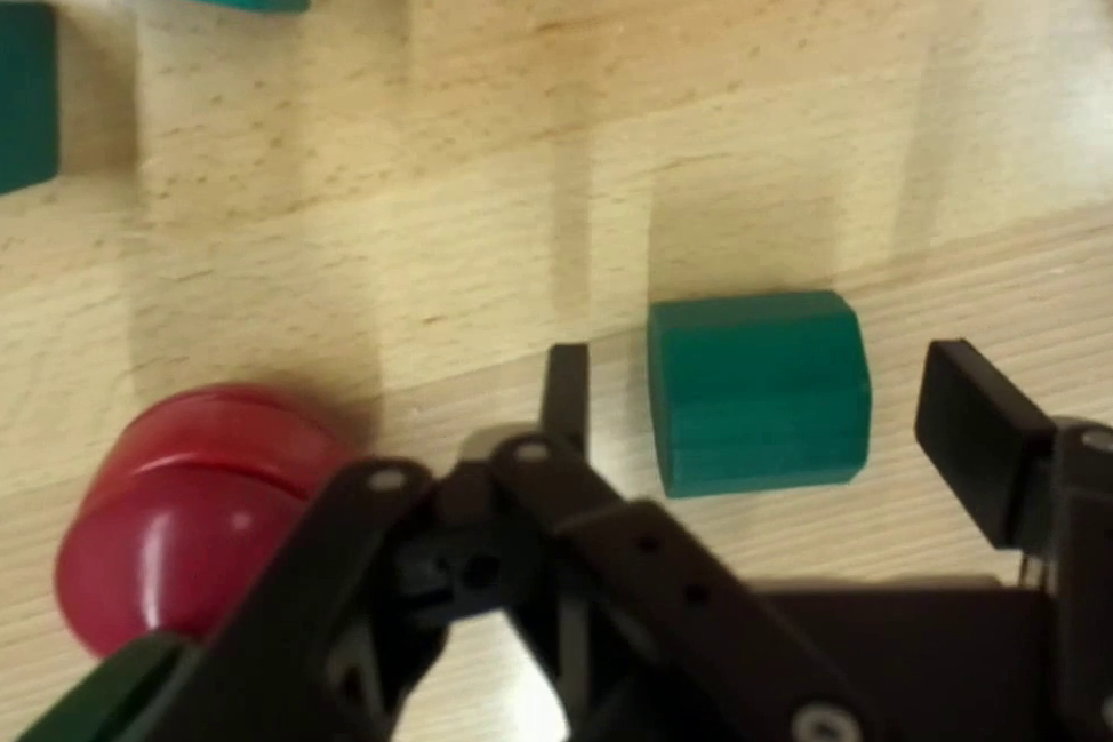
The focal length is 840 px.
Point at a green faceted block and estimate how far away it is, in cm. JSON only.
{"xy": [760, 431], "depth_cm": 15.0}
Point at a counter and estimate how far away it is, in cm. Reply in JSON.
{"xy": [446, 206], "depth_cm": 16.8}
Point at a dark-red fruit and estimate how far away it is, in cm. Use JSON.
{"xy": [184, 504], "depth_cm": 13.8}
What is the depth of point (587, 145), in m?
0.165
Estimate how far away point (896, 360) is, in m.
0.188
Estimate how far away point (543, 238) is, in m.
0.172
